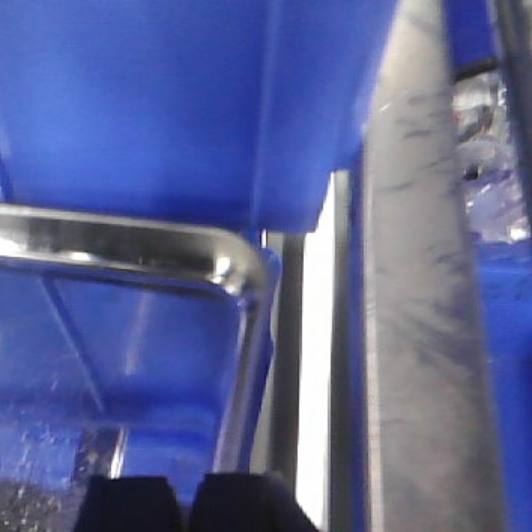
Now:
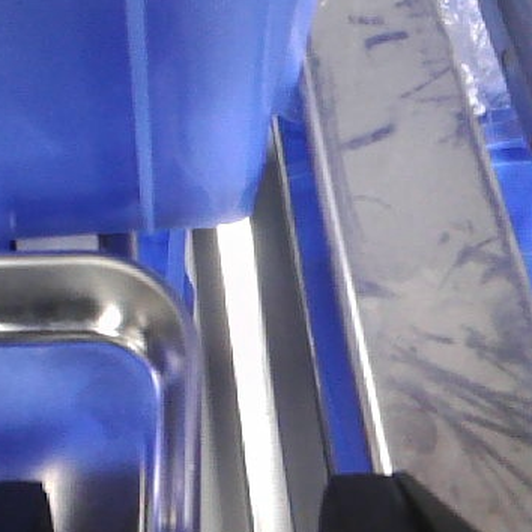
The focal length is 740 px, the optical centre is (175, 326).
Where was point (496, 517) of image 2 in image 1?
[429, 396]
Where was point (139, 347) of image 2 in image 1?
[234, 292]
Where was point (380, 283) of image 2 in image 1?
[388, 267]
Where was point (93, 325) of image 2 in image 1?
[208, 275]
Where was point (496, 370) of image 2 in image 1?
[446, 321]
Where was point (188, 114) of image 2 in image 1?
[287, 153]
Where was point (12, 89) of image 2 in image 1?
[194, 125]
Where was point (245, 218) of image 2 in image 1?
[313, 231]
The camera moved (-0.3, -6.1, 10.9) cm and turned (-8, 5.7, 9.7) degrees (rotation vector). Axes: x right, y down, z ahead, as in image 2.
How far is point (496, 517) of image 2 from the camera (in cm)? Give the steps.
Same point in image 1: (429, 396)
Lens distortion: small
With the camera's turn undone = (429, 396) rotated by (8, -5.7, -9.7) degrees = (349, 256)
Disparity in y = 256 - 517 = -261 px
Pixels from centre = 256 - 326 = -70 px
Depth = (focal length · move down - pixels from centre · move ahead) / disparity = (740 · (-6.1) - (-70) · 10.9) / (-261) = (-4514 - (-763)) / (-261) = -3751 / (-261) = 14.4 cm
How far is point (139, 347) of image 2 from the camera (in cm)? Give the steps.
Same point in image 1: (234, 292)
Lens distortion: small
With the camera's turn undone = (234, 292) rotated by (8, -5.7, -9.7) degrees = (145, 184)
Disparity in y = 184 - 347 = -163 px
Pixels from centre = 184 - 326 = -142 px
Depth = (focal length · move down - pixels from centre · move ahead) / disparity = (740 · (-6.1) - (-142) · 10.9) / (-163) = (-4514 - (-1547.8)) / (-163) = -2966.2 / (-163) = 18.2 cm
